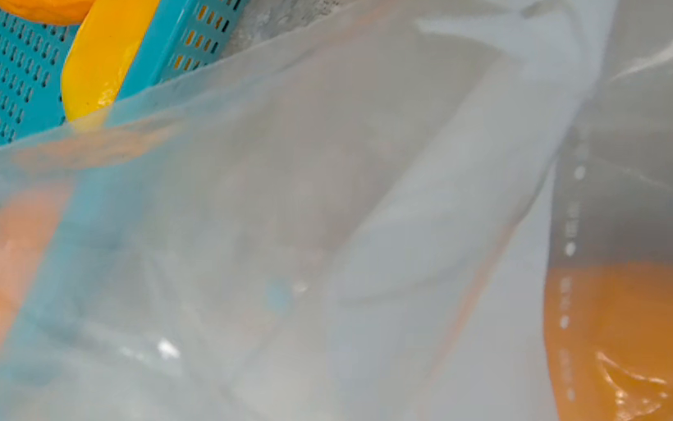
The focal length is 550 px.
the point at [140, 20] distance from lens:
26 cm
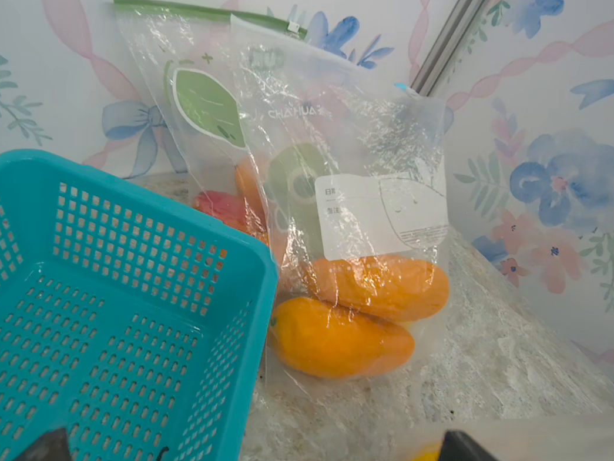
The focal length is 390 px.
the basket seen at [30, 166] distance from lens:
32 cm
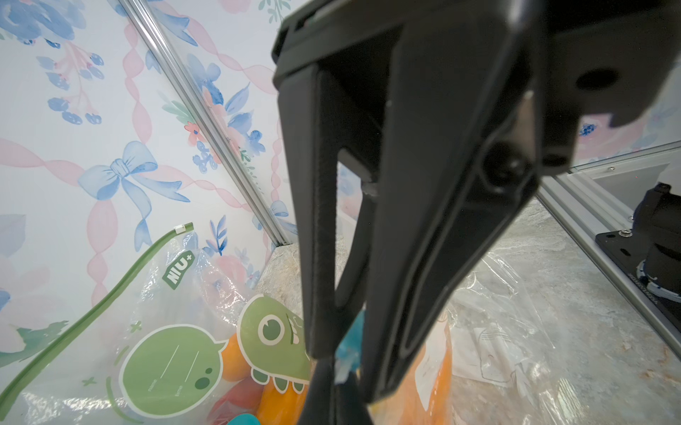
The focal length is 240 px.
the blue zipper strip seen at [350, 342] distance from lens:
8 cm
